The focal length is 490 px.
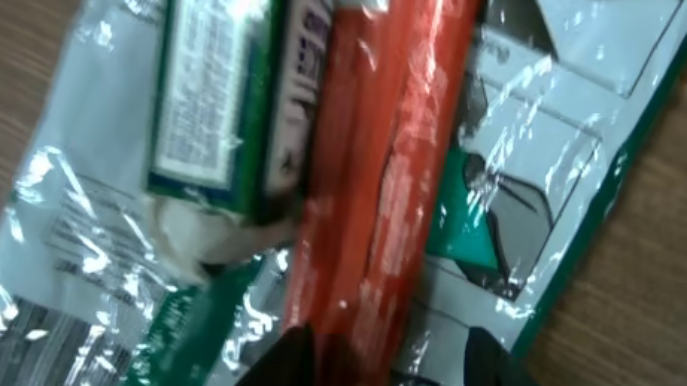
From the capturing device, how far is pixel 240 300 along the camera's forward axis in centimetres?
11.9

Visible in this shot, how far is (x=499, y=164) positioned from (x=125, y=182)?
0.090 m

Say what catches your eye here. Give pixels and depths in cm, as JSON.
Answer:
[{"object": "crinkled red stick sachet", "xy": [401, 128], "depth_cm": 9.5}, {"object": "bar", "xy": [222, 39], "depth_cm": 8.4}]

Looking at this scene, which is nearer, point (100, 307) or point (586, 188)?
point (586, 188)

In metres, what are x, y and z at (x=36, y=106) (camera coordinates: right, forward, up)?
(-0.091, 0.152, 0.026)

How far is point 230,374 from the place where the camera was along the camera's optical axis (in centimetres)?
12.3

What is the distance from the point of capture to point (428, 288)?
0.342ft

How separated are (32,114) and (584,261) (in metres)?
0.160

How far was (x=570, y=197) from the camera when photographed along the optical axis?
9.4 cm

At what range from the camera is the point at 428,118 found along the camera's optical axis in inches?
3.65

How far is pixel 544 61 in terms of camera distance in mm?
91

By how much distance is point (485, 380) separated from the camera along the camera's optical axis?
0.243 ft

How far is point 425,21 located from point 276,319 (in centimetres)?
7.5

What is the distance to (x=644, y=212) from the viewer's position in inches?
3.94

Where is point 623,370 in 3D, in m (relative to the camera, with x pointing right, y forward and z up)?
(0.063, 0.105, -0.040)

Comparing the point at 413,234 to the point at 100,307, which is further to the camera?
the point at 100,307

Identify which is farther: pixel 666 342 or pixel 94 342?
pixel 94 342

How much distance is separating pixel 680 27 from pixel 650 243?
4.6 centimetres
